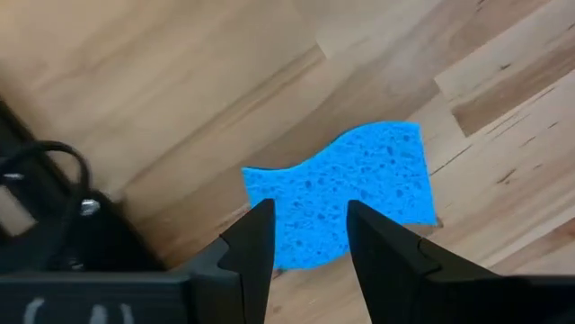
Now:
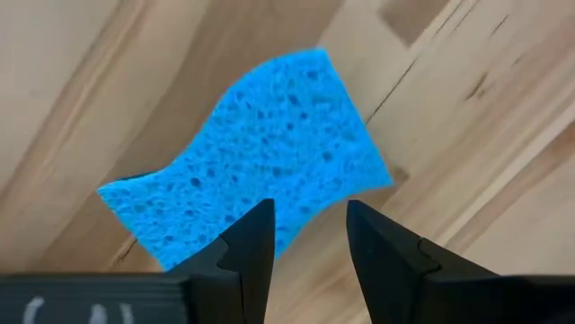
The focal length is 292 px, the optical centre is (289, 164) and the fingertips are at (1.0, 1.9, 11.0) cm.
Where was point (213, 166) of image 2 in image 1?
[323, 177]
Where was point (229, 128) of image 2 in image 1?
[343, 155]
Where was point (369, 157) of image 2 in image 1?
[426, 201]
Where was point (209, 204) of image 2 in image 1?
[311, 202]
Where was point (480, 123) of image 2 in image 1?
[503, 202]
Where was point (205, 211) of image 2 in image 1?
[306, 206]
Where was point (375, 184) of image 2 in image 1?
[423, 221]
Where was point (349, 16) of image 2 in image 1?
[432, 108]
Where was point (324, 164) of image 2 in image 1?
[395, 197]
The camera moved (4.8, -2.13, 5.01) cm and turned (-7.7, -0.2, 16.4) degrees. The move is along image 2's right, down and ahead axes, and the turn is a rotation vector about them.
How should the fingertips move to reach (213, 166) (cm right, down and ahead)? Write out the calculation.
In image 1: (323, 177)
Lens distortion: small
Corrected for the turn = (323, 177) rotated by (7.7, 0.2, -16.4) degrees = (321, 128)
Shift in x = 321 − 213 = 108 px
Pixels from centre = 321 − 289 = 32 px
Depth = (focal length × move right − pixels from centre × move ahead) / shift = (292 × 4.8 − 32 × 5.01) / 108 = (1401.6 − 160.32) / 108 = 1241.28 / 108 = 11.5 cm
Right of the camera = (x − centre x) × depth / focal length = (213 − 289) × 11.5 / 292 = -3.0 cm
Down from the camera = (y − centre y) × depth / focal length = (166 − 164) × 11.5 / 292 = 0.1 cm
Offset = (right, down, depth) − fingertips = (-3.0, 0.1, 11.5) − (1.0, 1.9, 11.0) = (-4.0, -1.8, 0.5) cm
If I closed now, would that point be between the fingertips? maybe
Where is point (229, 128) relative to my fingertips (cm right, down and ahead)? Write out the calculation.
In image 1: (343, 155)
Lens distortion: small
Corrected for the turn = (343, 155) rotated by (7.7, 0.2, -16.4) degrees = (334, 100)
Shift in x = 334 − 229 = 105 px
Pixels from centre = 334 − 289 = 45 px
Depth = (focal length × move right − pixels from centre × move ahead) / shift = (292 × 4.8 − 45 × 5.01) / 105 = (1401.6 − 225.45) / 105 = 1176.15 / 105 = 11.2 cm
Right of the camera = (x − centre x) × depth / focal length = (229 − 289) × 11.2 / 292 = -2.3 cm
Down from the camera = (y − centre y) × depth / focal length = (128 − 164) × 11.2 / 292 = -1.4 cm
Offset = (right, down, depth) − fingertips = (-2.3, -1.4, 11.2) − (1.0, 1.9, 11.0) = (-3.3, -3.3, 0.2) cm
If I closed now, would that point be between the fingertips? no
